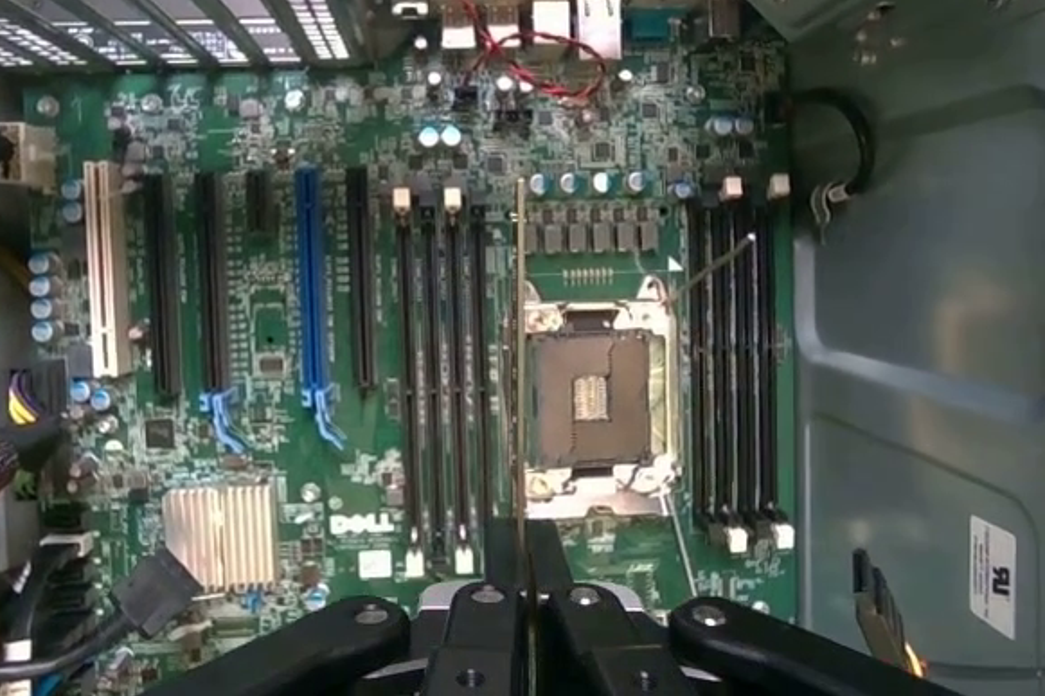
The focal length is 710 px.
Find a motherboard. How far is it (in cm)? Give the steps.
Pixel: (283, 312)
Opposite edges: (69, 388), (791, 326)
Span in pixels = sqrt((791 - 69)**2 + (388 - 326)**2) = 725 px
True span ~ 30.8 cm
Distance = focal length * true span / span in pixels = 710 * 30.8 / 725 = 30.2 cm
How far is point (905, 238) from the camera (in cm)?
24.1
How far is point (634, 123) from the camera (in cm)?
30.6
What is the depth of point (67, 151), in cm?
29.2
